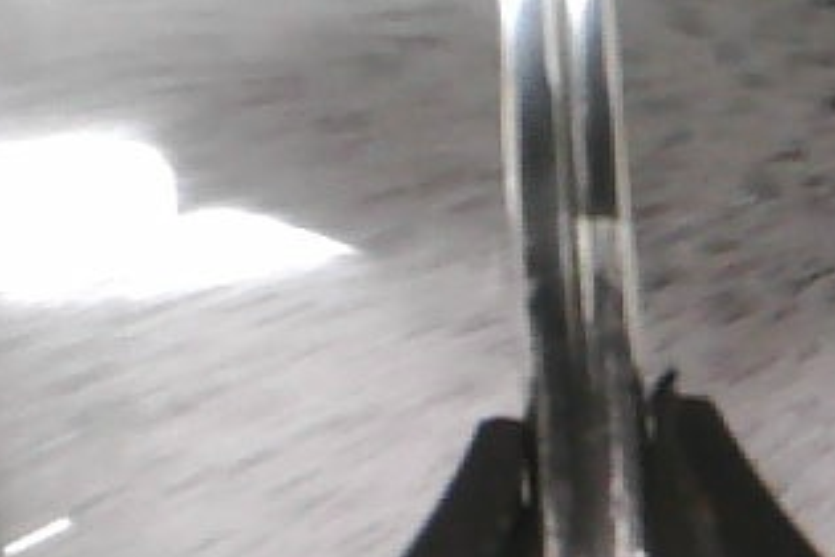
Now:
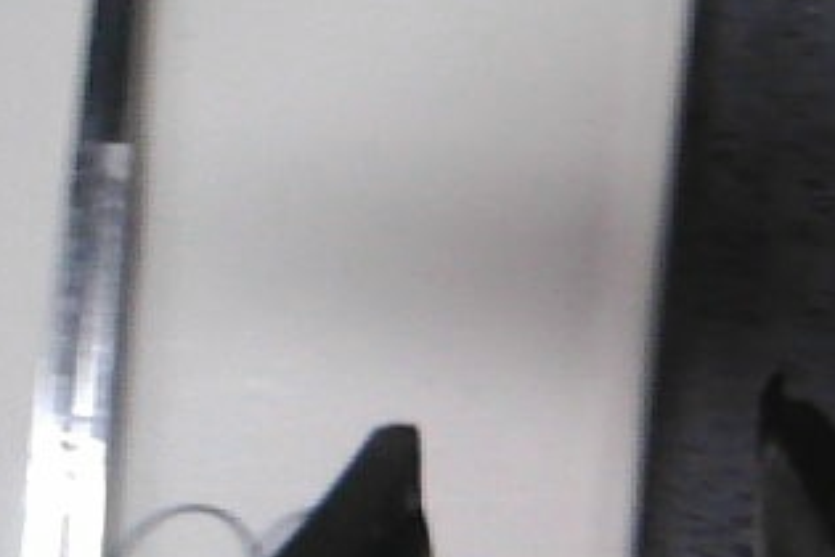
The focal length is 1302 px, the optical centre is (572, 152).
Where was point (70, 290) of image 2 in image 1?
out of view
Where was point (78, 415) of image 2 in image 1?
out of view
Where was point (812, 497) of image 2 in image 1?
on the gripper
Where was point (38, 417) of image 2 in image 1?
out of view
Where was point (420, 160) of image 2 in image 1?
out of view
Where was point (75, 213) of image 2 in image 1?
out of view
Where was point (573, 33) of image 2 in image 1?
out of view
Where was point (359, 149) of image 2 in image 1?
out of view
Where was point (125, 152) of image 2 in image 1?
out of view
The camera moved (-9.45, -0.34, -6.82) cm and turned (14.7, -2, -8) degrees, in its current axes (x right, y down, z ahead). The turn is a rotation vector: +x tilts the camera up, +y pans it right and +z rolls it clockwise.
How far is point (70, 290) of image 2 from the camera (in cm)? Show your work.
Same point in image 1: out of view, so can't triangulate
Depth ≈ 21.9 cm
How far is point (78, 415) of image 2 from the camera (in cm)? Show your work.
Same point in image 1: out of view, so can't triangulate
Depth ≈ 21.9 cm
